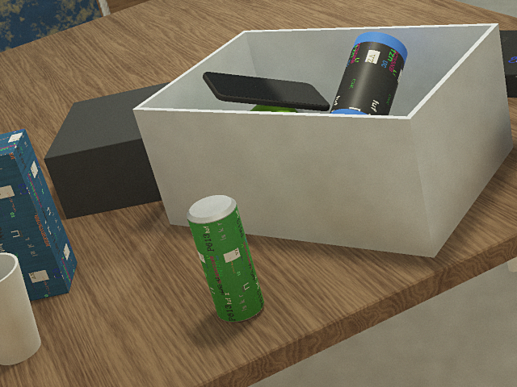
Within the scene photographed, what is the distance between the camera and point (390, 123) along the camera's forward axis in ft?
3.109

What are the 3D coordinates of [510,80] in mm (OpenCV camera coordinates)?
(358, -161, 1306)

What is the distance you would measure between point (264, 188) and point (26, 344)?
32.6 cm

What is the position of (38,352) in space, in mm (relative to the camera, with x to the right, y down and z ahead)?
(-247, 179, 1029)

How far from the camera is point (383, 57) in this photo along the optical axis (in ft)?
3.591

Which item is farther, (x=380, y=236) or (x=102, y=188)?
(x=102, y=188)

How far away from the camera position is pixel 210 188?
1146mm

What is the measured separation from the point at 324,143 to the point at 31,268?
390 mm

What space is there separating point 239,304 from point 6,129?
899 millimetres

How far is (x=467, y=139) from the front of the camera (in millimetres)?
1059

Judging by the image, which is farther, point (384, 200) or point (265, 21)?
point (265, 21)

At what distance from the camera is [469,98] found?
1056 mm

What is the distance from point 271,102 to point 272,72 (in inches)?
7.62

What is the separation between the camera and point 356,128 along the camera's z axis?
97.5 centimetres

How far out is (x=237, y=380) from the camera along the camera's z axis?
92.7cm

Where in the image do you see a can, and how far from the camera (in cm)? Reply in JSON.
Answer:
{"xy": [225, 258], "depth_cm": 94.6}

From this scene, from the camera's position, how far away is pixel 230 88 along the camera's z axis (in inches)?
45.17
